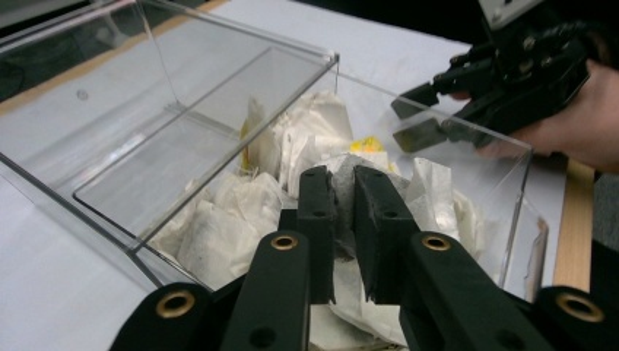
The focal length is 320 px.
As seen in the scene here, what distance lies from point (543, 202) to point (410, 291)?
0.843 ft

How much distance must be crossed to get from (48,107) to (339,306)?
25.4cm

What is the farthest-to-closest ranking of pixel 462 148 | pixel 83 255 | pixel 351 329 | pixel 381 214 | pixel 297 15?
pixel 297 15
pixel 83 255
pixel 462 148
pixel 351 329
pixel 381 214

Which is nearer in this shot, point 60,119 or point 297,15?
point 60,119

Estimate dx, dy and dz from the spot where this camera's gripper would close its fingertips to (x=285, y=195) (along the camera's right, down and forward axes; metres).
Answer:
(-0.023, 0.004, 0.068)

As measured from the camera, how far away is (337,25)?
463mm

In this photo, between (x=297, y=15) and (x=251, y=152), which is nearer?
(x=251, y=152)

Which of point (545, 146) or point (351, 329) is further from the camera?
point (545, 146)

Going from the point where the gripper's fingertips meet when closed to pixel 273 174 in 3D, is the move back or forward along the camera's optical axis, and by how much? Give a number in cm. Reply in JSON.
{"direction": "forward", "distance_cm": 7.9}

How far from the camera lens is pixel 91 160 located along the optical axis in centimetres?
28.5

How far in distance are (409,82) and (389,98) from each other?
20.7 cm

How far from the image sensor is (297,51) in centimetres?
20.0

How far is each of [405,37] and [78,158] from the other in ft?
1.367

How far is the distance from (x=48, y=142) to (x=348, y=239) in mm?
268

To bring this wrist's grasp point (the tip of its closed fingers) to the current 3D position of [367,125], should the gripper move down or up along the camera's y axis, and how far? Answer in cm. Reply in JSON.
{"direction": "up", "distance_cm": 4.1}

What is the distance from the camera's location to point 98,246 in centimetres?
23.0

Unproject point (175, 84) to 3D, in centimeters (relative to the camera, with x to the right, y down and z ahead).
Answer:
(-13.2, -9.1, 31.2)

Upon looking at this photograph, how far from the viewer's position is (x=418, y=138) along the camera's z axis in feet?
0.655

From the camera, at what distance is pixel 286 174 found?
0.609 ft

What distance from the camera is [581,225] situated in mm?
259

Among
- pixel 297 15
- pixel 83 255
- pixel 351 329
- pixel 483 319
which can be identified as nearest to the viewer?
pixel 483 319

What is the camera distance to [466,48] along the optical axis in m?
0.423

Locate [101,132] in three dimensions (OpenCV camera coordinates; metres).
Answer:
(-0.188, -0.039, 0.283)

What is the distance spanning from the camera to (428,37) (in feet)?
1.455

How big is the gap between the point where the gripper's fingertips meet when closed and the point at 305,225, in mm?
38

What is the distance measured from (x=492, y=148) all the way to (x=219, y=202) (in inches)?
6.24

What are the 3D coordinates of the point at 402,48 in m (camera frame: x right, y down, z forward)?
(0.123, -0.169, 0.421)
